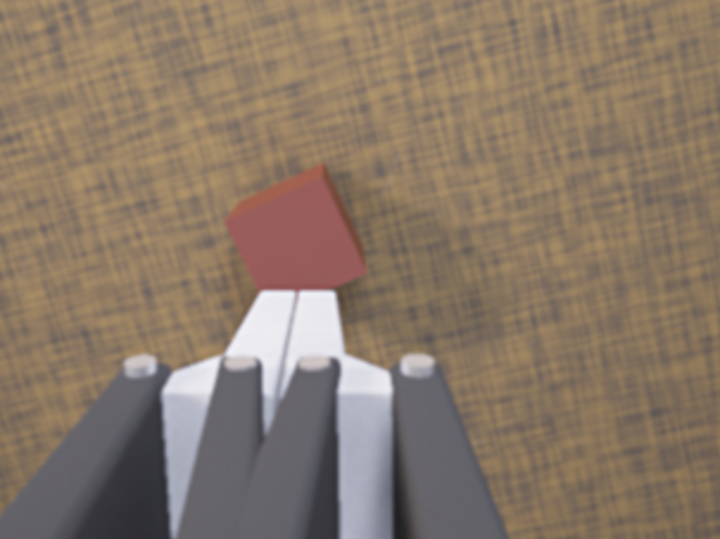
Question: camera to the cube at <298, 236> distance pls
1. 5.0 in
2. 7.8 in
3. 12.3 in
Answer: 3. 12.3 in

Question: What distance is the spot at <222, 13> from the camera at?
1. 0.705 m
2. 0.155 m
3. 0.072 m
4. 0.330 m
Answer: 4. 0.330 m

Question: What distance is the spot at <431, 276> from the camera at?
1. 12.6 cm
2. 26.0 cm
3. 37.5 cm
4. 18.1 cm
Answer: 3. 37.5 cm

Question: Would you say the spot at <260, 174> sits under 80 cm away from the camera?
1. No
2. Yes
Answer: 2. Yes

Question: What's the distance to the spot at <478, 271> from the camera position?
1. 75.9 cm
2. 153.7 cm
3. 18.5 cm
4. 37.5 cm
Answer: 4. 37.5 cm

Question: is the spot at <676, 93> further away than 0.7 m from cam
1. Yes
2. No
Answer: 2. No

